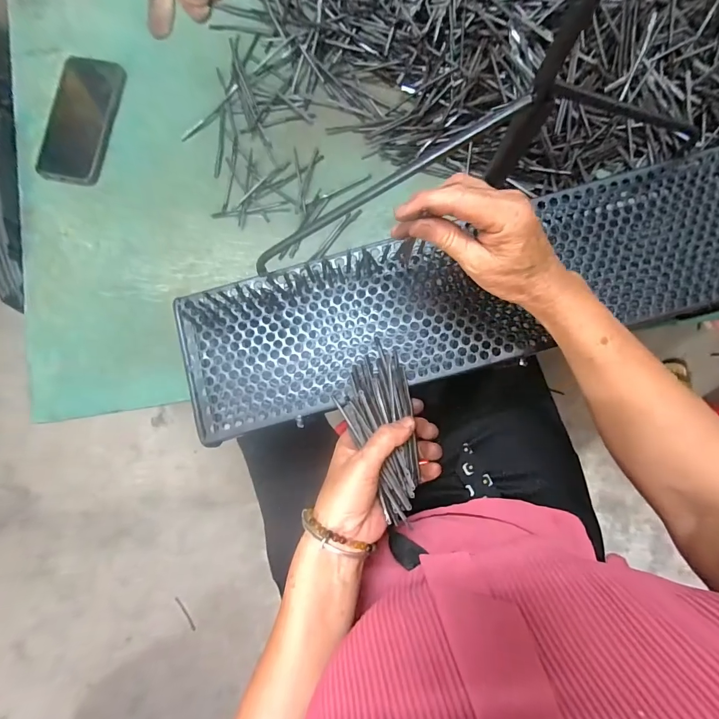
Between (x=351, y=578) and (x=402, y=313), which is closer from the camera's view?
(x=351, y=578)

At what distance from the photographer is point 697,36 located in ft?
1.35

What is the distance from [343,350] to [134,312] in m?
0.28

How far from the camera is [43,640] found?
101.0cm

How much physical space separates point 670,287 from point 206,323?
0.43 m

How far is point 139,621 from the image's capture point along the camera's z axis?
101.0 centimetres

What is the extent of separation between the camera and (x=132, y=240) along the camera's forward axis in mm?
469

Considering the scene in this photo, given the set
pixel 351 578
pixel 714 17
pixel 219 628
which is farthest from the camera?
pixel 219 628

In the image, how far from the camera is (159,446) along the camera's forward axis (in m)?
1.02

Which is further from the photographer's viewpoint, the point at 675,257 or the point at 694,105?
the point at 694,105

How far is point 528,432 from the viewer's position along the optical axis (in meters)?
0.46

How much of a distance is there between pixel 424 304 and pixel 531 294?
0.10 m

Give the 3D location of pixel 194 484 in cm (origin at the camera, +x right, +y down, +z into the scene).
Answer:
(-45.0, 33.9, 102.3)

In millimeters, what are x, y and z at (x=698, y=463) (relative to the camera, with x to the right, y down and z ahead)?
(234, 72, 260)

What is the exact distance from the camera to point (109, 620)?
1012 mm

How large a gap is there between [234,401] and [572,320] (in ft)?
0.96

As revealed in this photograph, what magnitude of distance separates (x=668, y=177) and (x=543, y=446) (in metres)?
0.30

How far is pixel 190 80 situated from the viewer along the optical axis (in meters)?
0.48

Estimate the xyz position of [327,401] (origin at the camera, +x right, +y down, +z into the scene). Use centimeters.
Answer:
(-2.9, 3.9, 34.6)

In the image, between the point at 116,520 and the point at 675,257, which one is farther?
the point at 116,520

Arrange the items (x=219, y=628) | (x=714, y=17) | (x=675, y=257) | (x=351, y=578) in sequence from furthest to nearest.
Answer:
(x=219, y=628) → (x=714, y=17) → (x=675, y=257) → (x=351, y=578)

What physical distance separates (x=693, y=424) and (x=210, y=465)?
1.02 m

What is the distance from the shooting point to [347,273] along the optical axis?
36.1 centimetres
